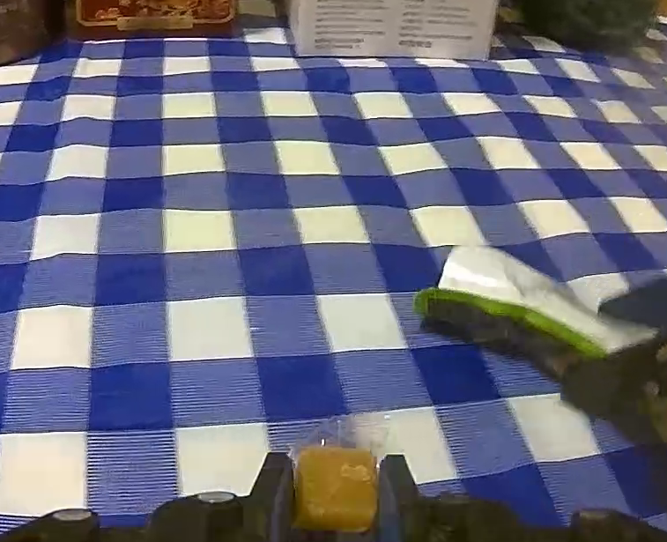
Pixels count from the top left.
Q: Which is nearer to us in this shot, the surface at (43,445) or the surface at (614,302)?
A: the surface at (43,445)
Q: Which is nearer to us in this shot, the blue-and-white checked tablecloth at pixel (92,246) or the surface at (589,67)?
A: the blue-and-white checked tablecloth at pixel (92,246)
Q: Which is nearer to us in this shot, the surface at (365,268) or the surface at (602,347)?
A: the surface at (602,347)
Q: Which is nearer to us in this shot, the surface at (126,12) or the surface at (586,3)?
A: the surface at (126,12)
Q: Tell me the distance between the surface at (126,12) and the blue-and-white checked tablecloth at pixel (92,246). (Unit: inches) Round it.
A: ~9 in
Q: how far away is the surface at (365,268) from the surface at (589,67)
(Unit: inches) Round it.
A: ~12 in
